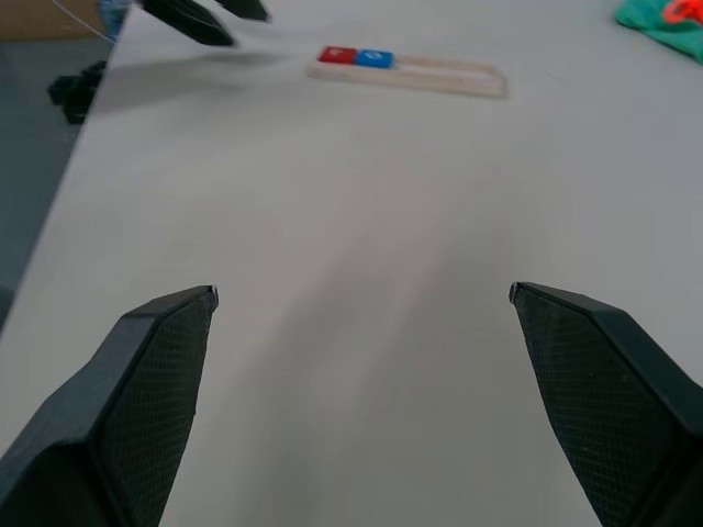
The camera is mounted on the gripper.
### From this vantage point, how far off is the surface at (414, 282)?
19.3 cm

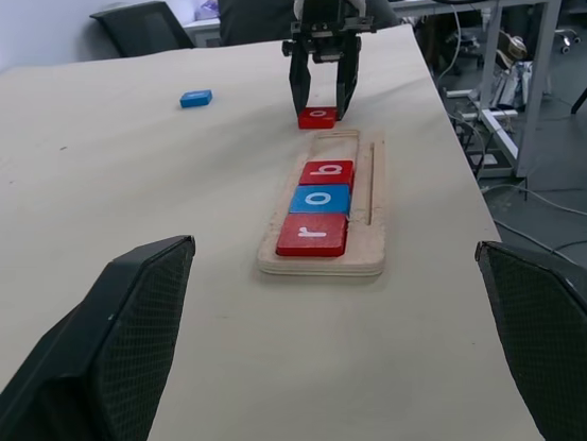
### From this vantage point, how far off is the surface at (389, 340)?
15.6 cm

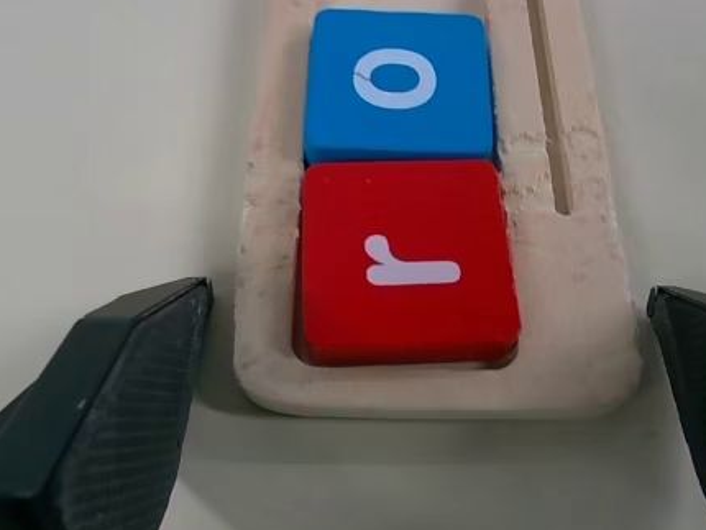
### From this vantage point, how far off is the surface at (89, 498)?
6.3 cm

